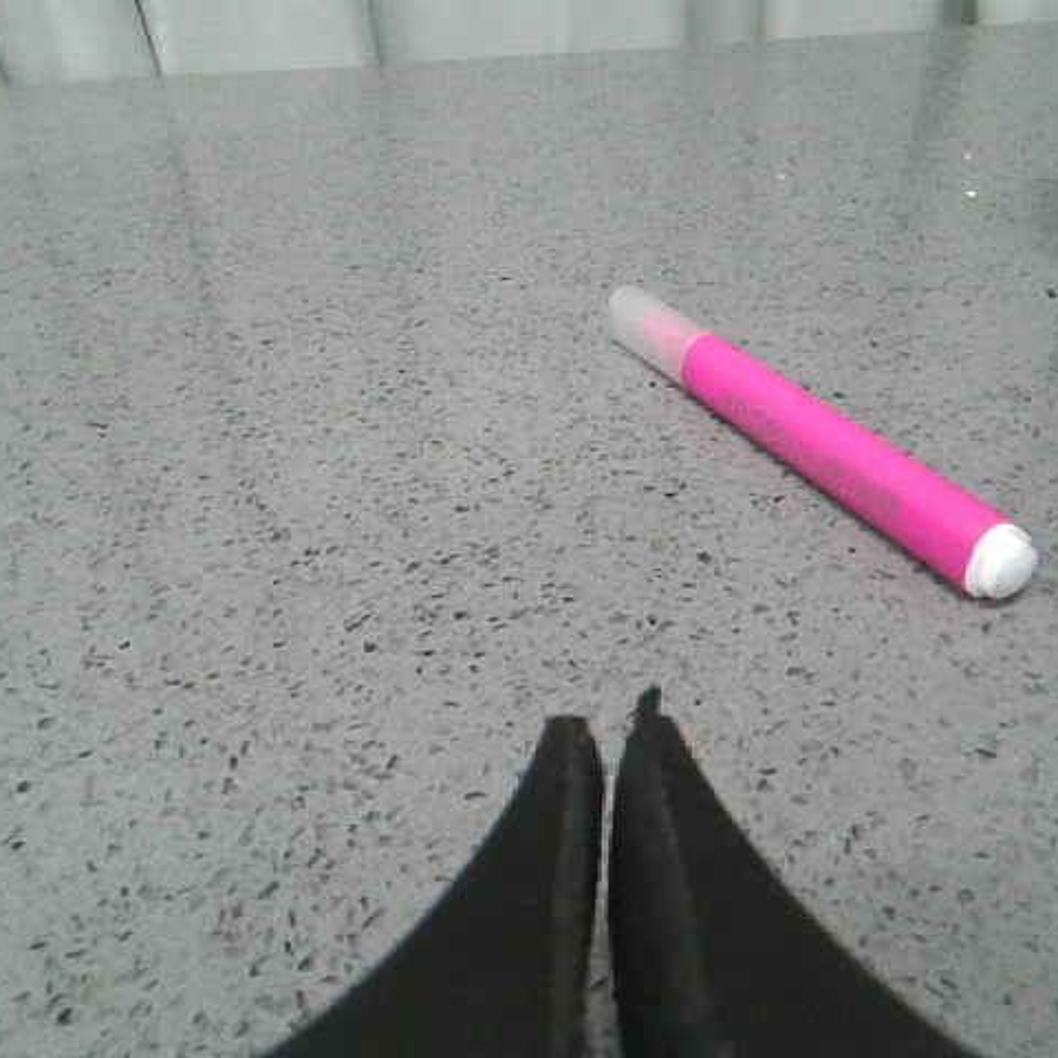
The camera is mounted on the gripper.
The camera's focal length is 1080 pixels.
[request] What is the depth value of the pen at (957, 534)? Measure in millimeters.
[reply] About 198 mm
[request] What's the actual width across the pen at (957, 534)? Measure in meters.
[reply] About 0.014 m
